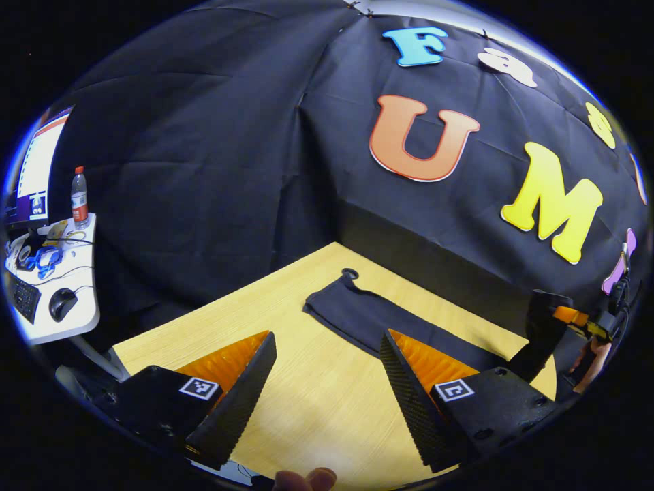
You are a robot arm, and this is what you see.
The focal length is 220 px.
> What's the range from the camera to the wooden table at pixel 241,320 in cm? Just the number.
34.3
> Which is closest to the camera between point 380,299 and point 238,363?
point 238,363
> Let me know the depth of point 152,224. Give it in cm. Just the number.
54.4
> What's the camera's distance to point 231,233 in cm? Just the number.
71.2
